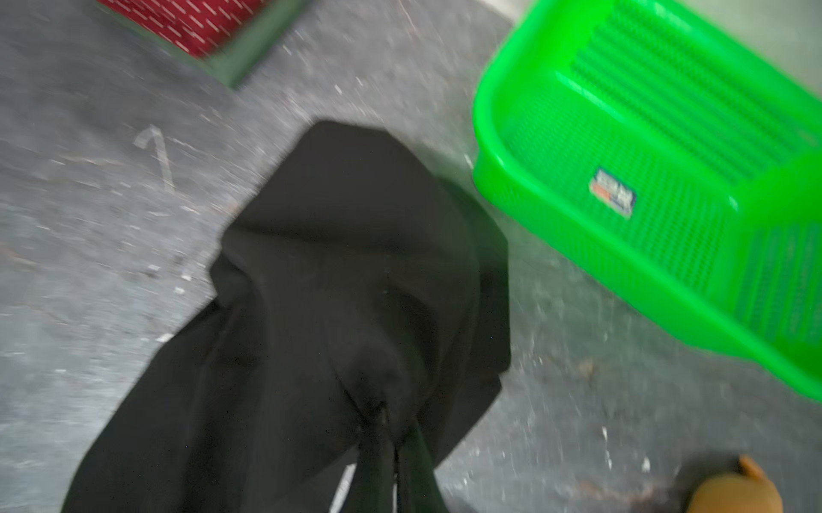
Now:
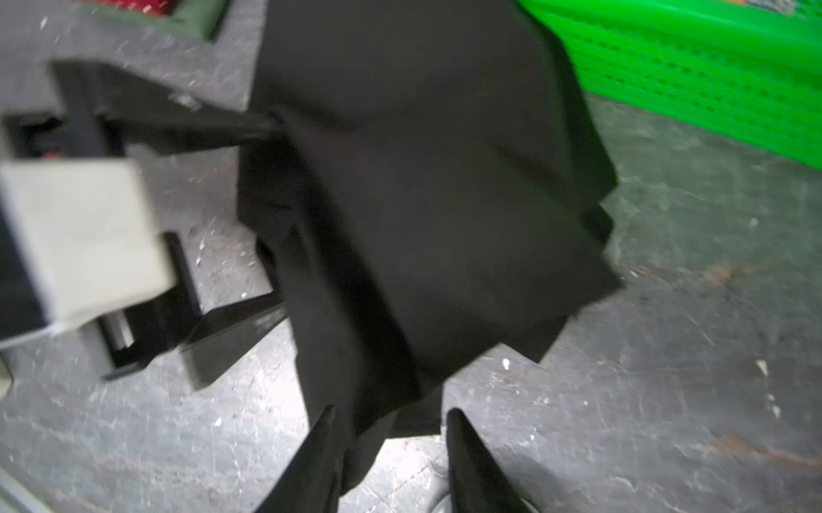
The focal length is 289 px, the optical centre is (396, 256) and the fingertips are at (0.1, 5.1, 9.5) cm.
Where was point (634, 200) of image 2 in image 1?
[544, 308]
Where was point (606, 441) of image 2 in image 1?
[514, 484]
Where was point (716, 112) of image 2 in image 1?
[592, 265]
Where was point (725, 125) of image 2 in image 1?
[595, 272]
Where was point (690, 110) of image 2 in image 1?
[579, 258]
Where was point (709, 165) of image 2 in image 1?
[586, 294]
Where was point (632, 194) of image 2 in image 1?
[544, 304]
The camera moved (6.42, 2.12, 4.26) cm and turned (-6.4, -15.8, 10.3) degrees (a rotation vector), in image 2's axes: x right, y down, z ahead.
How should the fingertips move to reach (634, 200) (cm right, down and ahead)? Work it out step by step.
In image 1: (544, 308)
Lens distortion: small, but non-square pixels can throw off triangulation
Depth by eye ≈ 20.2 cm
Right of the camera ≈ 16.7 cm
Down from the camera ≈ -3.7 cm
Offset = (right, down, depth) − fingertips = (16.7, -3.7, 20.2) − (0.1, 5.1, 9.5) = (16.6, -8.8, 10.7) cm
Between the fingers? no
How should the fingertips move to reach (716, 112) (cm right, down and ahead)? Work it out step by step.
In image 1: (592, 265)
Lens distortion: small, but non-square pixels can throw off triangulation
Depth by eye ≈ 17.3 cm
Right of the camera ≈ 19.3 cm
Down from the camera ≈ -8.1 cm
Offset = (right, down, depth) − fingertips = (19.3, -8.1, 17.3) − (0.1, 5.1, 9.5) = (19.2, -13.2, 7.8) cm
Between the fingers? no
